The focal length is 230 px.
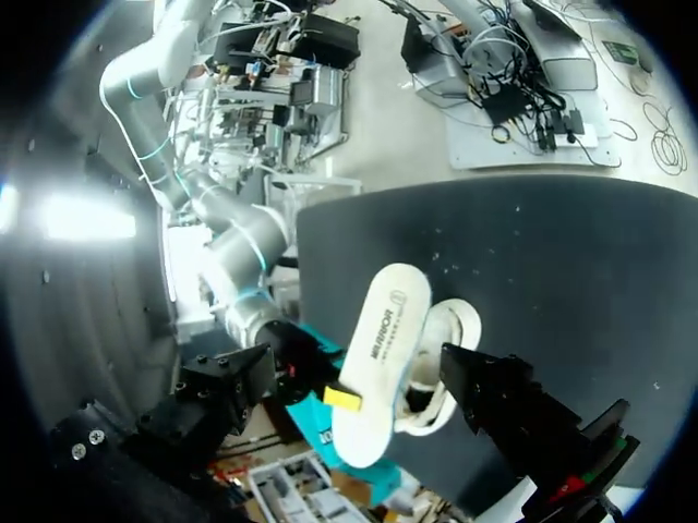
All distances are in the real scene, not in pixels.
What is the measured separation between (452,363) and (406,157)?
1.337 m

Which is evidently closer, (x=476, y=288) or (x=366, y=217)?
(x=476, y=288)

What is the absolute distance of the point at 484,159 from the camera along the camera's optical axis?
0.783 metres

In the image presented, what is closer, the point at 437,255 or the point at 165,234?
the point at 437,255

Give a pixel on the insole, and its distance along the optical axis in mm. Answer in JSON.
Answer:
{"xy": [382, 360], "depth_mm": 203}

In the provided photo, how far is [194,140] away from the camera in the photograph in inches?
45.66

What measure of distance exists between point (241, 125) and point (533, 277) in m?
4.018

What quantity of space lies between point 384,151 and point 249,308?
1.346 metres

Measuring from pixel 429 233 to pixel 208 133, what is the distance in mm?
1797

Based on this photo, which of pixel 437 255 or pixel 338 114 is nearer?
pixel 437 255

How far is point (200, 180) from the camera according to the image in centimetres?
43.0

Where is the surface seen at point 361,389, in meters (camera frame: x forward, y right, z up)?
(0.215, 0.006, -0.125)

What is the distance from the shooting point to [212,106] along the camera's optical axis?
43.95 inches

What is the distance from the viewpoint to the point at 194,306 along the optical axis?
440.3 centimetres

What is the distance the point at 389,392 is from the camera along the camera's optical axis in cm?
19.0

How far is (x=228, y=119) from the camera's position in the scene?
2.555 m

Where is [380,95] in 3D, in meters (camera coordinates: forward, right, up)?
(1.277, 0.172, 1.208)

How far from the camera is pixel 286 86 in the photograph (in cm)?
156.4
